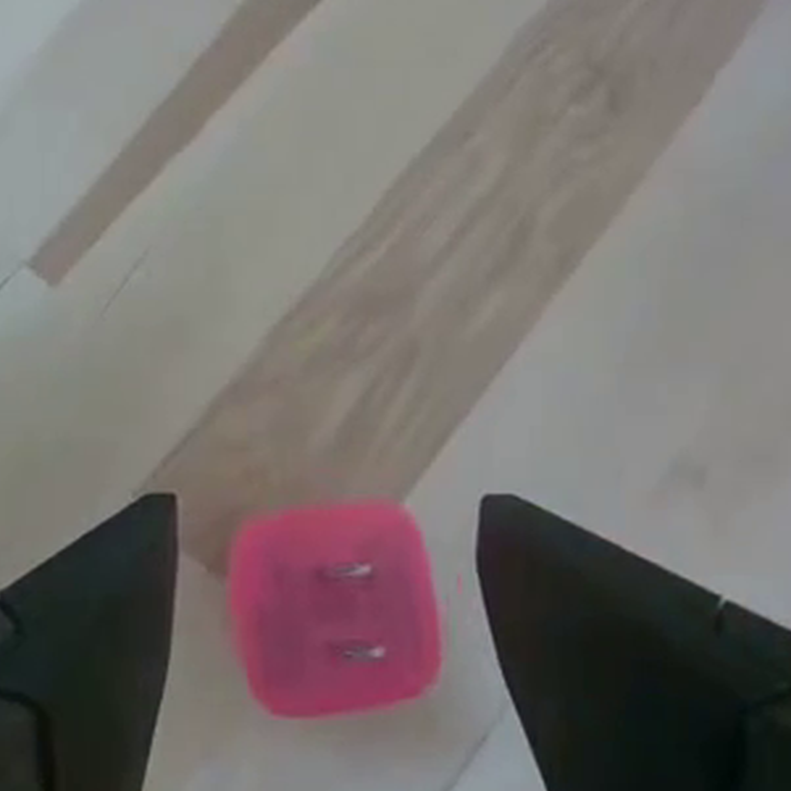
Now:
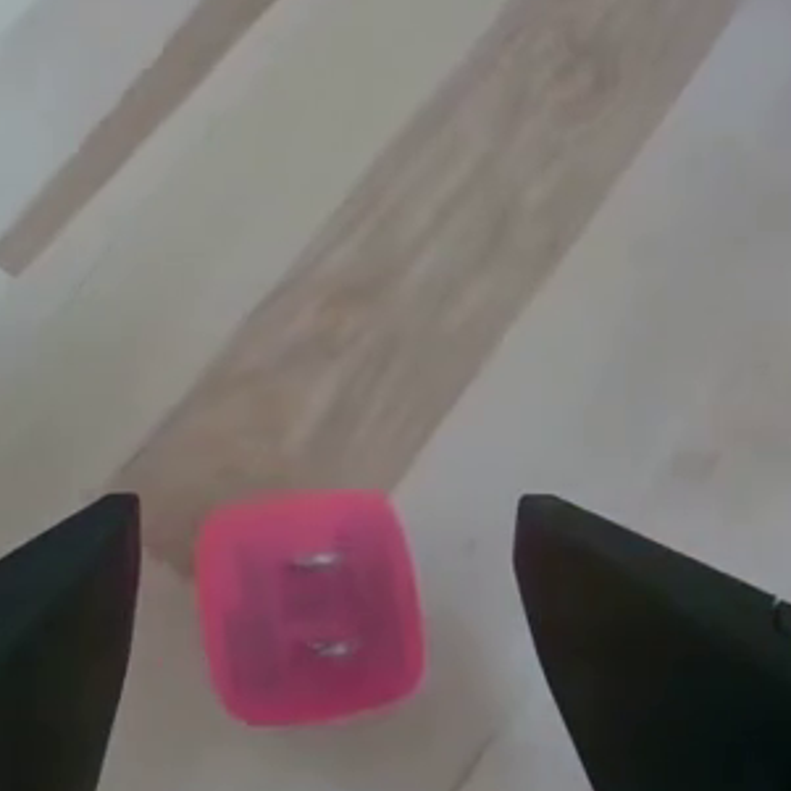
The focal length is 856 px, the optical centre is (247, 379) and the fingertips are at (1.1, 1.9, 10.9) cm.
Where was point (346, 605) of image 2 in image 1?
[366, 605]
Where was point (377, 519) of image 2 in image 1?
[395, 524]
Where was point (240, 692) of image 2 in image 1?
[269, 686]
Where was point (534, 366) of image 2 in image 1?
[544, 378]
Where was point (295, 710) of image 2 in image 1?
[319, 704]
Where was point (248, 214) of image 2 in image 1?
[276, 225]
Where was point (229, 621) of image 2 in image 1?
[259, 620]
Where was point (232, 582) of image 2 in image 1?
[262, 583]
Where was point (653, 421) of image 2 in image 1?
[651, 435]
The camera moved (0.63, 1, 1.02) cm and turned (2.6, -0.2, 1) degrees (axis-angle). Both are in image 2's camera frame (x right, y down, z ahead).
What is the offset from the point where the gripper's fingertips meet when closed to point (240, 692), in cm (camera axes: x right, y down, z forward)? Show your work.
Same point in image 1: (269, 686)
Lens distortion: small
Without the rotation = (269, 686) rotated by (-2.6, 0.2, -1) degrees = (278, 730)
Parallax in x = 278 - 240 = 38 px
Pixels from centre = 278 - 247 = 31 px
Depth = (focal length * move right - pixels from centre * move ahead) / parallax = (856 * 0.63 - 31 * 1.02) / 38 = (539.28 - 31.62) / 38 = 507.66 / 38 = 13.4 cm
Right of the camera = (x - centre x) * depth / focal length = (240 - 247) * 13.4 / 856 = -0.1 cm
Down from the camera = (y - centre y) * depth / focal length = (692 - 379) * 13.4 / 856 = 4.9 cm
Offset = (right, down, depth) - fingertips = (-0.1, 4.9, 13.4) - (1.1, 1.9, 10.9) = (-1.2, 3.0, 2.5) cm
Between the fingers? no
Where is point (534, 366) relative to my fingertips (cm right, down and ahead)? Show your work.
Same point in image 1: (544, 378)
Lens distortion: small
Without the rotation = (544, 378) rotated by (-2.6, 0.2, -1) degrees = (548, 412)
Parallax in y = 412 - 366 = 46 px
Pixels from centre = 412 - 379 = 33 px
Depth = (focal length * move down - pixels from centre * move ahead) / parallax = (856 * 1 - 33 * 1.02) / 46 = (856 - 33.66) / 46 = 822.34 / 46 = 17.9 cm
Right of the camera = (x - centre x) * depth / focal length = (534 - 247) * 17.9 / 856 = 6.0 cm
Down from the camera = (y - centre y) * depth / focal length = (366 - 379) * 17.9 / 856 = -0.3 cm
Offset = (right, down, depth) - fingertips = (6.0, -0.3, 17.9) - (1.1, 1.9, 10.9) = (4.9, -2.2, 7.0) cm
Between the fingers? no
